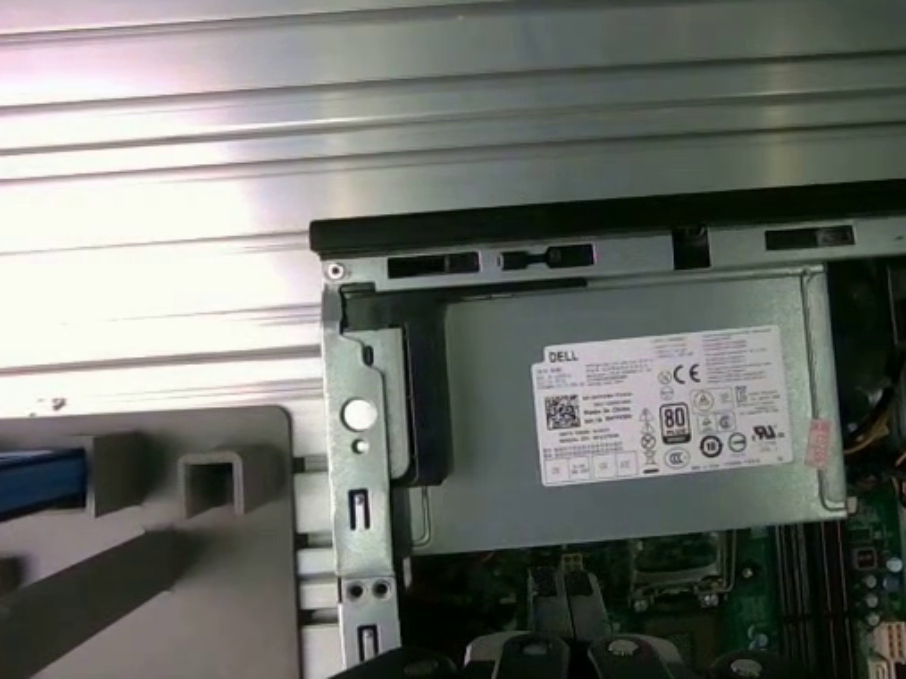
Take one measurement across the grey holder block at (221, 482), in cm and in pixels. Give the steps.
Physical size ≈ 5.0 cm
Edges: (181, 487), (280, 476)
Size in pixels = √((280 − 181)² + (487 − 476)²) = 100 px
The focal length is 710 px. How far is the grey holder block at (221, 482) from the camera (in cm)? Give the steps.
Depth = focal length × physical size ÷ size in pixels = 710 × 5.0 ÷ 100 = 35.5 cm
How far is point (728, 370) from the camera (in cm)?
21.6
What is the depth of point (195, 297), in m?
0.37
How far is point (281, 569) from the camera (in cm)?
36.2
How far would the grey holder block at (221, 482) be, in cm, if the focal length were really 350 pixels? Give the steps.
Depth = focal length × physical size ÷ size in pixels = 350 × 5.0 ÷ 100 = 17.5 cm
